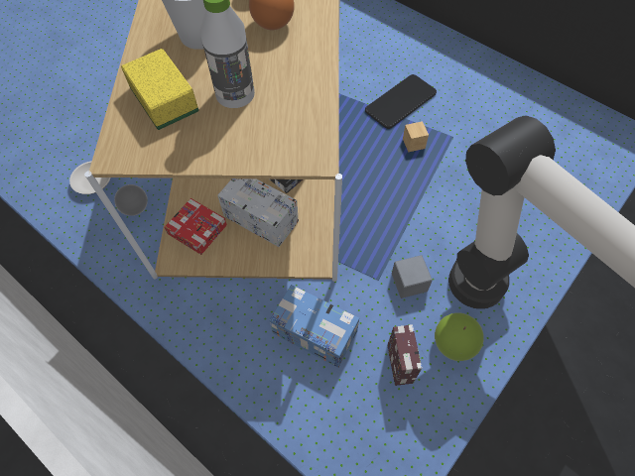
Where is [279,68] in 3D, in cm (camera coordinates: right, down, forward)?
(-5.5, -24.4, 75.9)

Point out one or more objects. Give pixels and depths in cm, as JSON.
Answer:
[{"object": "ball", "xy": [131, 199], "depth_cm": 95.6}, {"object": "box", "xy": [259, 208], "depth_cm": 91.0}]

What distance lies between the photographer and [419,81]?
115.1cm

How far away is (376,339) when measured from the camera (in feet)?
2.871

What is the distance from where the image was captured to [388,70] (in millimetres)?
1182

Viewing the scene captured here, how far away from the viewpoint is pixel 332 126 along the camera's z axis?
705mm

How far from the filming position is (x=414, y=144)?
3.439ft

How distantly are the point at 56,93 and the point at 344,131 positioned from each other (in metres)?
0.643

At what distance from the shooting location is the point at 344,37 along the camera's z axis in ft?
4.063

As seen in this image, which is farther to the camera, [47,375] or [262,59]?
[262,59]

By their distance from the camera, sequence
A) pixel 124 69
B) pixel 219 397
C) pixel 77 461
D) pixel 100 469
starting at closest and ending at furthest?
pixel 77 461
pixel 100 469
pixel 124 69
pixel 219 397

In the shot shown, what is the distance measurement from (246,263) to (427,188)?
0.377 meters

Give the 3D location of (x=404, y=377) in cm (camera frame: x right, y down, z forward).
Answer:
(13.1, 21.1, 79.6)

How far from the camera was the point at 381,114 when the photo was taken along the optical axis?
3.627ft

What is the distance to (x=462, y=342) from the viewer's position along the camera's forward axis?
0.803 metres

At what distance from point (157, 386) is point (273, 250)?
976mm

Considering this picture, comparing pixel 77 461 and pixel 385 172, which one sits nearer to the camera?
pixel 77 461

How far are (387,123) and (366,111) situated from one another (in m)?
0.054
